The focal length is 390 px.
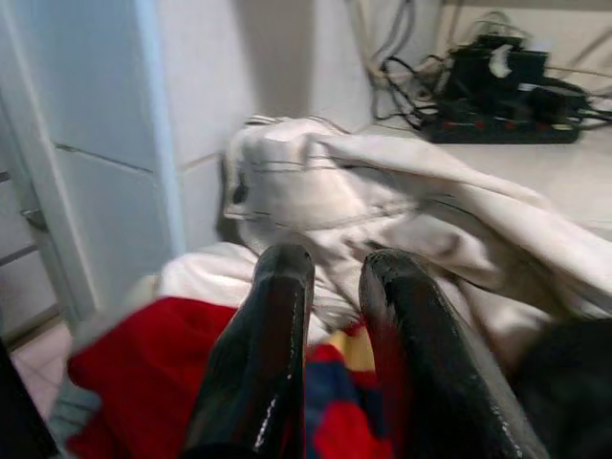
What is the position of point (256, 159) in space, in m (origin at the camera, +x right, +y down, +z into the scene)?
(-0.035, -0.047, 0.275)

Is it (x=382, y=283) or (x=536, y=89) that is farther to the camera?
(x=536, y=89)

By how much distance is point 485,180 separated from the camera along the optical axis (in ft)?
0.72

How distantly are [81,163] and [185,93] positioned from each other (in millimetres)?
122

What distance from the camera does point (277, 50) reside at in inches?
13.79

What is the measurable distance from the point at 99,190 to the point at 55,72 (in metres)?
0.09

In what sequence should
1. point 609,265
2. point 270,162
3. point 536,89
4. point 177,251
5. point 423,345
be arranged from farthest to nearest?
point 536,89, point 177,251, point 270,162, point 609,265, point 423,345

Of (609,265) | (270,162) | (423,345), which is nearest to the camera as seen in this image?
(423,345)

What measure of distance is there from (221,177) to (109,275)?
16.3 cm

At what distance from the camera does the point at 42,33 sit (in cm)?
27.2

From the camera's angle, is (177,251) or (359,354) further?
(177,251)

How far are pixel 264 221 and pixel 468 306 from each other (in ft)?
0.48

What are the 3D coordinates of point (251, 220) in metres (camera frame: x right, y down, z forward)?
(-0.042, -0.004, 0.293)

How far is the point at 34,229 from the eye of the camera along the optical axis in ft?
1.26

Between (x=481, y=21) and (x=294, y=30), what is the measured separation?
511mm

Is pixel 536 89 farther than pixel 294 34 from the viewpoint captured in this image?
Yes

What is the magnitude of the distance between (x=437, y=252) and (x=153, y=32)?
0.722ft

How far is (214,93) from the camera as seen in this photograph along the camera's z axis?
11.59 inches

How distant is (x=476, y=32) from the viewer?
0.71m

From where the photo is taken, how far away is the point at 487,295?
22.6cm

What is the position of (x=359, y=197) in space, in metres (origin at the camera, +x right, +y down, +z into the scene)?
(0.034, -0.018, 0.248)

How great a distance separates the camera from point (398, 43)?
22.43 inches

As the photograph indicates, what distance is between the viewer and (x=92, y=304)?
41.6 cm
